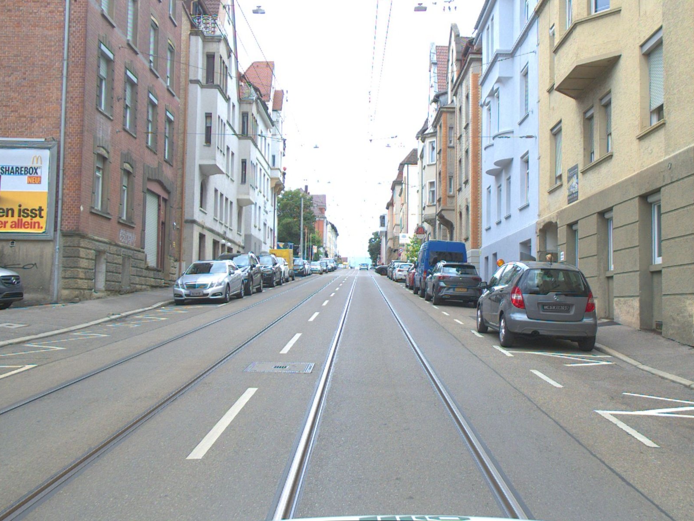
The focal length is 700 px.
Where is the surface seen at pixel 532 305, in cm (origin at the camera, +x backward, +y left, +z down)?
(-1276, -342, 80)

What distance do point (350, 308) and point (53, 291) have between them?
9.19 metres

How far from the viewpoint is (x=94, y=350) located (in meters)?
11.8

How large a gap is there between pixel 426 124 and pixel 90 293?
173 feet

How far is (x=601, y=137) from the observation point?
18.1 metres

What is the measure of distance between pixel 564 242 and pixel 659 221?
5.85 meters

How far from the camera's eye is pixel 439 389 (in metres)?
8.43

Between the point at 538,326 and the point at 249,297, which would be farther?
the point at 249,297

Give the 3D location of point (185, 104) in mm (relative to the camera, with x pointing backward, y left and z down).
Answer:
(-37676, 8562, -7918)

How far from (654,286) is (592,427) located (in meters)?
9.52

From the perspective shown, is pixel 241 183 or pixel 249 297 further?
pixel 241 183

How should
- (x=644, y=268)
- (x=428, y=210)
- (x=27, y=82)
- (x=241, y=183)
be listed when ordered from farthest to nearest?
(x=428, y=210) → (x=241, y=183) → (x=27, y=82) → (x=644, y=268)

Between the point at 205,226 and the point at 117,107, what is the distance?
48.2 feet

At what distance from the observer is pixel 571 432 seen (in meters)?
6.41

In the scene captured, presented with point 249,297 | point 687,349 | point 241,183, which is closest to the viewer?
point 687,349

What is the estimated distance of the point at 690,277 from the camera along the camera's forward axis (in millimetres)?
12852

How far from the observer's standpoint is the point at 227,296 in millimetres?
24553

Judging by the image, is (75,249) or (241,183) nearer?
(75,249)

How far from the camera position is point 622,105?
54.0 ft

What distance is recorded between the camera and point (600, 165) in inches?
708

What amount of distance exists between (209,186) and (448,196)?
51.4 ft

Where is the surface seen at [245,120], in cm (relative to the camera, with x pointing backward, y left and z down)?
(-5083, 729, -959)

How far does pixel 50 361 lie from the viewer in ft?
34.6
